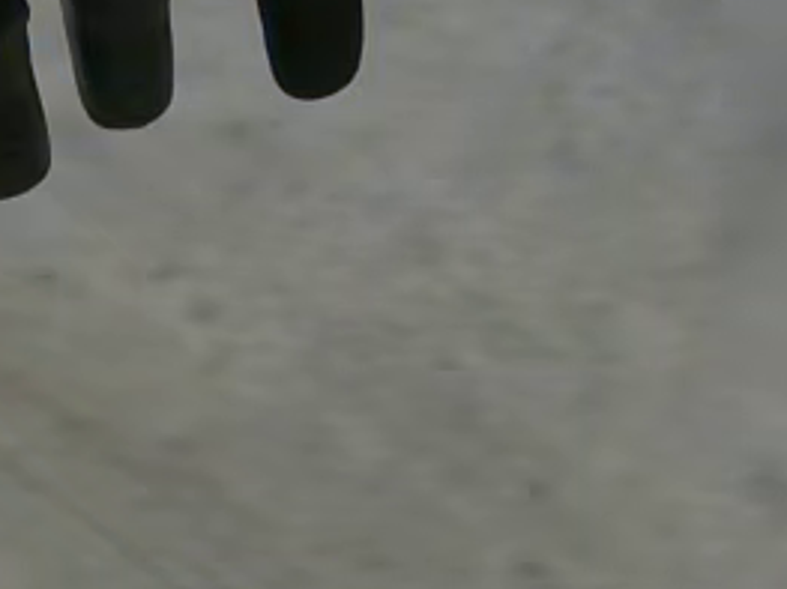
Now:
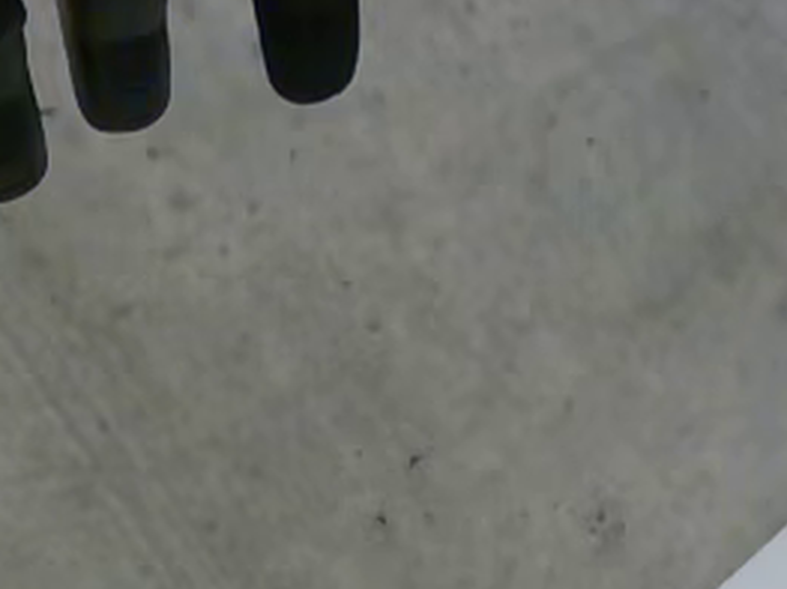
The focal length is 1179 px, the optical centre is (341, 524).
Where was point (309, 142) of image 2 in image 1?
[315, 205]
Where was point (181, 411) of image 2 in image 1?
[277, 526]
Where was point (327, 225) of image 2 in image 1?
[362, 280]
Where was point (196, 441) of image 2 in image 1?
[303, 552]
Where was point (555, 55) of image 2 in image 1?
[535, 19]
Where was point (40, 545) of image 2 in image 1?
out of view
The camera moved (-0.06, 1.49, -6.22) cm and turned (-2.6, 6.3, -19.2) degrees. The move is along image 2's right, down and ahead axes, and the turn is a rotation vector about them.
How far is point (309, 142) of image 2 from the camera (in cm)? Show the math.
Match in image 1: (315, 205)
Lens distortion: small
With the camera's turn undone = (315, 205) rotated by (2.6, -6.3, 19.2) degrees = (303, 134)
Parallax in y = 134 − 142 = -8 px, too small to triangulate
Depth by eye ≈ 65.5 cm
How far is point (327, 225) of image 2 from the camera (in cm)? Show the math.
Match in image 1: (362, 280)
Lens distortion: small
With the camera's turn undone = (362, 280) rotated by (2.6, -6.3, 19.2) degrees = (323, 224)
Parallax in x = 323 − 327 = -4 px, too small to triangulate
Depth by eye ≈ 65.1 cm
